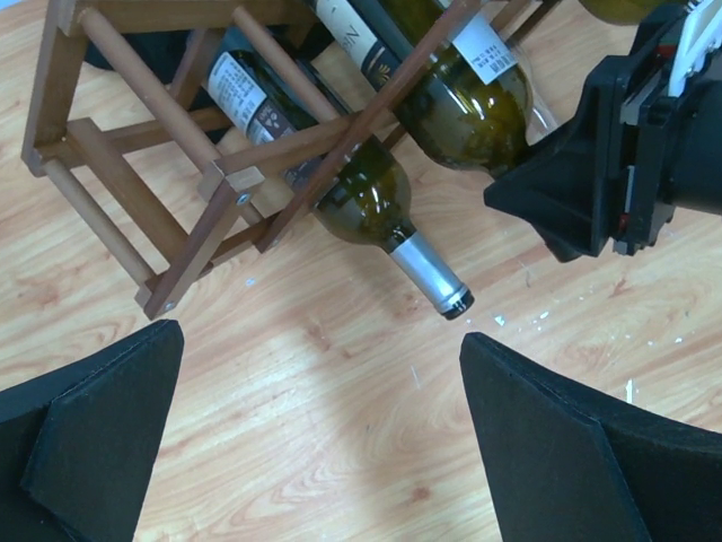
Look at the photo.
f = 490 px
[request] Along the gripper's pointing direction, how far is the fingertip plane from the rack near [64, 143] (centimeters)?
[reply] 16.5cm
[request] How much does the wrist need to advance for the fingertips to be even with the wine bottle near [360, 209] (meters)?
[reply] 0.182m
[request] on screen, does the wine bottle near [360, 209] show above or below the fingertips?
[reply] above
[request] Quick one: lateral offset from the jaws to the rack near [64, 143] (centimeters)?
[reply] 15.8cm to the left
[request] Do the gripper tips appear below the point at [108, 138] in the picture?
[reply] yes
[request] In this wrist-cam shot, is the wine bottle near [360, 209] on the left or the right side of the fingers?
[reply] right
